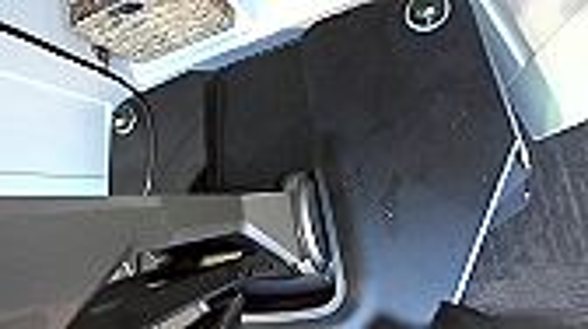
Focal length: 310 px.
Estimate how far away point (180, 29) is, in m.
0.704
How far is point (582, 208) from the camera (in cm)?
53.2
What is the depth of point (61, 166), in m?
0.642
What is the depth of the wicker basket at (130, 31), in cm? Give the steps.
Physical size ≈ 32.2 cm
Edge pixels: (75, 31), (225, 31)
Size in pixels = 225 - 75 = 150 px
Depth = focal length * physical size / size in pixels = 310 * 32.2 / 150 = 66.5 cm
